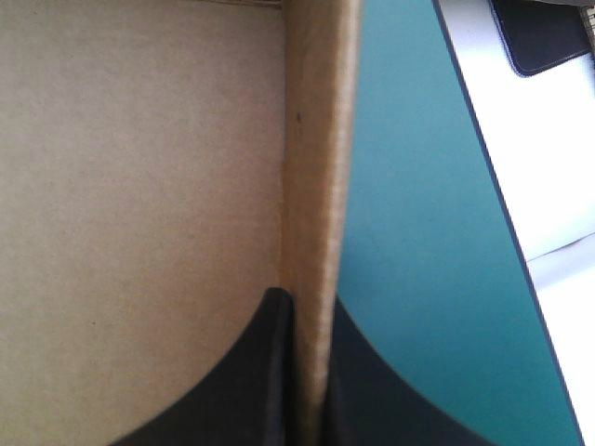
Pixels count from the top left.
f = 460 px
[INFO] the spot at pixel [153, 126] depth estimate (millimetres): 150
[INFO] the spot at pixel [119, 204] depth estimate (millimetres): 152
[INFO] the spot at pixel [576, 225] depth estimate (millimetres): 316
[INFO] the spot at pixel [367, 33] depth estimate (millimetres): 170
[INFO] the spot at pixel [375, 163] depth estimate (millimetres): 173
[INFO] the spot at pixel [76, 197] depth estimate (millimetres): 150
